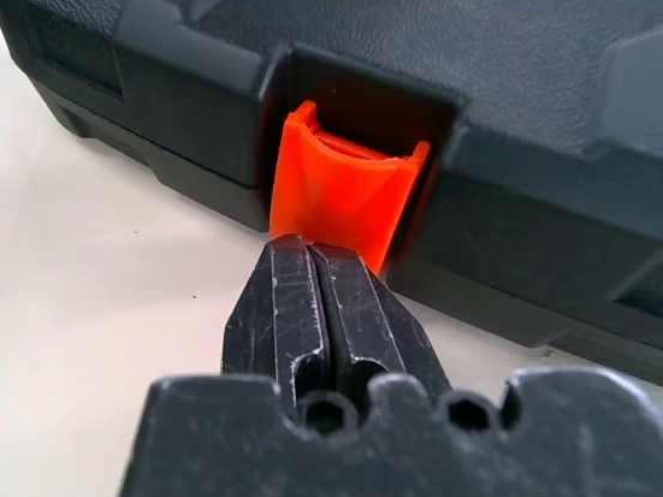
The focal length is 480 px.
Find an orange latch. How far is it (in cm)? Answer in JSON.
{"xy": [341, 194], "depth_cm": 8.9}
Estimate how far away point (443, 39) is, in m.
0.09
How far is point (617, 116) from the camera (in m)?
0.08
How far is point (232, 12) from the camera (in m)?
0.10
